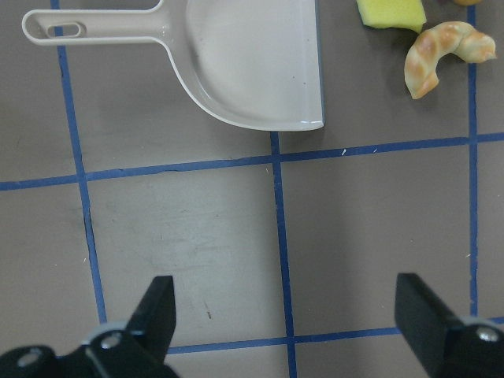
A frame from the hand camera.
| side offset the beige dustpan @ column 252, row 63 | 1 inch left |
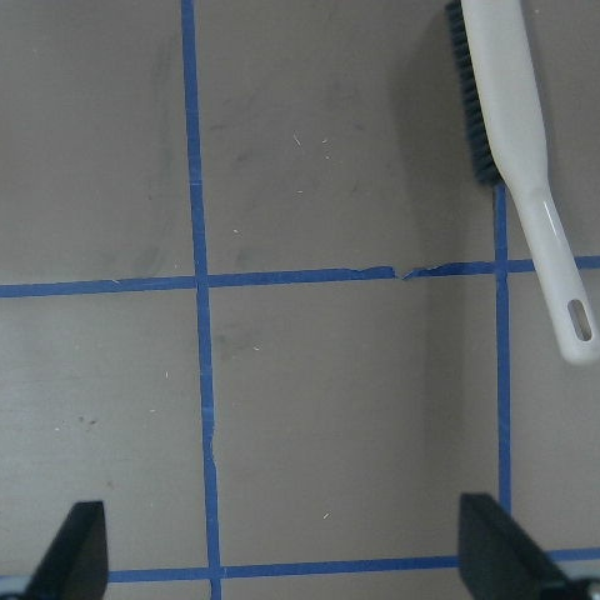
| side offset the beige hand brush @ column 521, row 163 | 7 inches right |
